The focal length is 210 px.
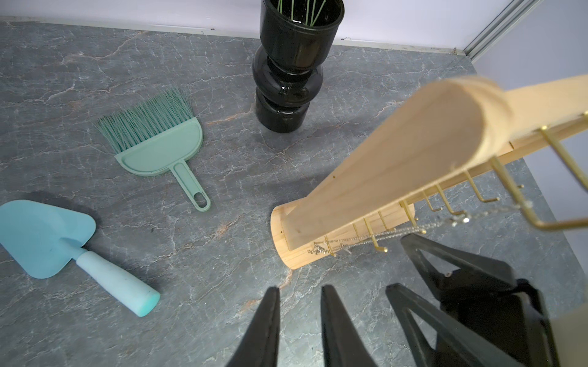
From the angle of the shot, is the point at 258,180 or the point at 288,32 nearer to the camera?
the point at 288,32

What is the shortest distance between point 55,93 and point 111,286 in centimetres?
29.2

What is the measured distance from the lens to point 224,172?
1.063 feet

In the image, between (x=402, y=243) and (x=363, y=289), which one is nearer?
(x=402, y=243)

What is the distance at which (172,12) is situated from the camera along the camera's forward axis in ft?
1.29

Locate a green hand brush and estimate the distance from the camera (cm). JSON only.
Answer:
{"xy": [155, 139], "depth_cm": 30.9}

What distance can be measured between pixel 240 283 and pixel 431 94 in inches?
11.39

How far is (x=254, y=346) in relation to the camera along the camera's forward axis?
0.06 m

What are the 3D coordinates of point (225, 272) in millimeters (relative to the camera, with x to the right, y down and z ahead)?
(-96, 116, 279)

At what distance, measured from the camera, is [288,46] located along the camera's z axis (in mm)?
225

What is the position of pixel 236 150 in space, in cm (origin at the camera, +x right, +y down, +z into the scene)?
(-9.9, -4.8, 34.2)

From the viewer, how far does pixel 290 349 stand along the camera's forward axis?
0.27 m

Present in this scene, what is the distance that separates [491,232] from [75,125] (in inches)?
28.78

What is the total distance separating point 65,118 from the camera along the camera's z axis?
0.984ft

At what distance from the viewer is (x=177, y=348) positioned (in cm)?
24.3

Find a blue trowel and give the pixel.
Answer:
(48, 234)

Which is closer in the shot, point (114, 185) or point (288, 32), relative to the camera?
point (288, 32)

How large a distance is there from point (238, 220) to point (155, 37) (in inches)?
14.12

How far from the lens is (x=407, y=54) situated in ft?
1.75
